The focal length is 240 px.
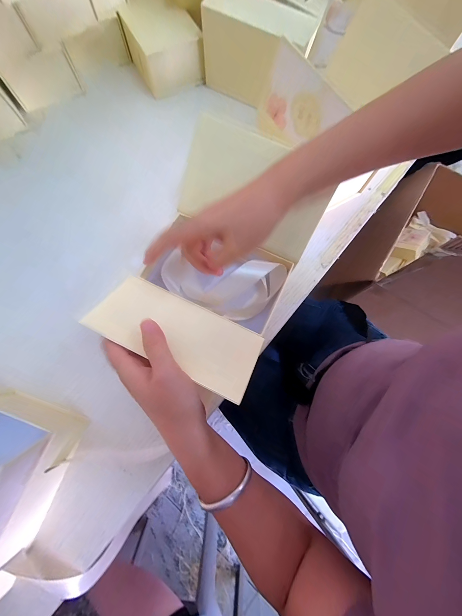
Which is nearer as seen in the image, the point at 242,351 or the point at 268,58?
the point at 242,351

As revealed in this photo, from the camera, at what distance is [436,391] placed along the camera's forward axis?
0.565ft

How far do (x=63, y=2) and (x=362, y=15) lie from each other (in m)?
0.405

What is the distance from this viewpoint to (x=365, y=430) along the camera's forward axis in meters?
0.216

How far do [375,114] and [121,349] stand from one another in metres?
0.282

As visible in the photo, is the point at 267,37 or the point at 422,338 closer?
the point at 267,37

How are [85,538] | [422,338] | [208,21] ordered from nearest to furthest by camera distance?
1. [85,538]
2. [208,21]
3. [422,338]

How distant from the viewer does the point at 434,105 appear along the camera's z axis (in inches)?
7.08

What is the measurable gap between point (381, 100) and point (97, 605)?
77.1cm

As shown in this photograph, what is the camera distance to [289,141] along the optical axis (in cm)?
31.4

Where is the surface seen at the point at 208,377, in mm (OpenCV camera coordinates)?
(-20, 61, 209)

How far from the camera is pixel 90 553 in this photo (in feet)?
0.806

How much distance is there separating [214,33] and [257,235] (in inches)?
14.51

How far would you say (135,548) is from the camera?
30.64 inches

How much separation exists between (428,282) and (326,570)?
2.073 ft

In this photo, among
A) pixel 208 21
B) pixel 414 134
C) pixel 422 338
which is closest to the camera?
pixel 414 134

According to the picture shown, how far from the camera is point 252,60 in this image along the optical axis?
354 millimetres

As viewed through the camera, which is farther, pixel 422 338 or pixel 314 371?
pixel 422 338

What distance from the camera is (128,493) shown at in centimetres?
25.9

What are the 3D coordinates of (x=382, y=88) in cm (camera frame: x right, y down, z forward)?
(21.6, -31.2, 33.8)

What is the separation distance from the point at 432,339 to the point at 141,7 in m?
0.932

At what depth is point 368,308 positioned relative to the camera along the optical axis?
71.7 cm

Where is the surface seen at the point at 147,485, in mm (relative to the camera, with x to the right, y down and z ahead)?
(-93, 199, 265)
